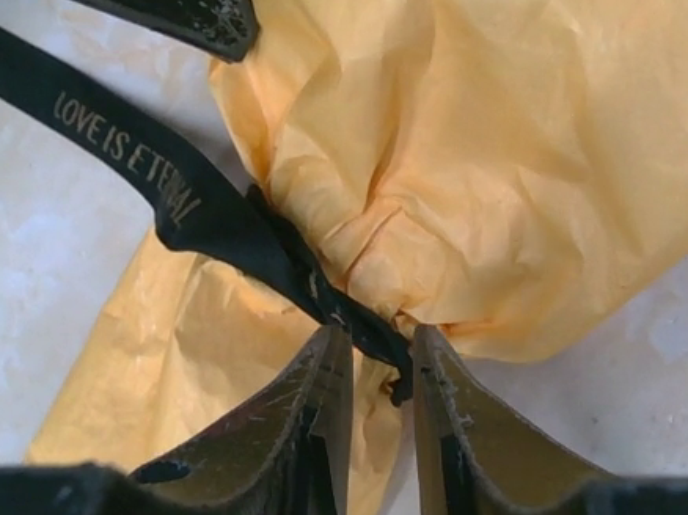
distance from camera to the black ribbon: 18.0 cm
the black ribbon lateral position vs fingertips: left 4.2 cm
